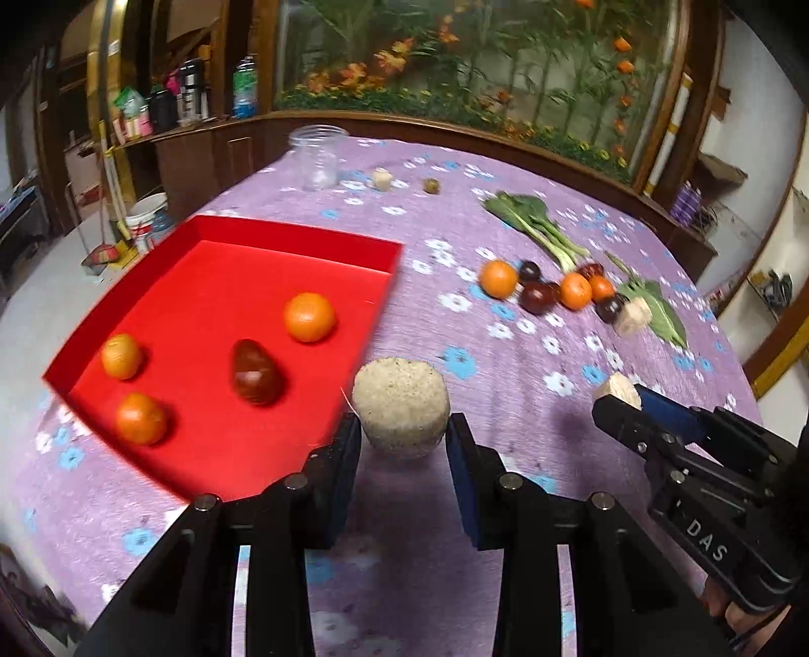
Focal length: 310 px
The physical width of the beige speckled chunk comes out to 1.4 inches.
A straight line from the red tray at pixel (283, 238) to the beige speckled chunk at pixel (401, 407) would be 9.1 inches long.
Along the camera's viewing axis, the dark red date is 6.2 inches out.
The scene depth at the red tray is 10.5 inches.
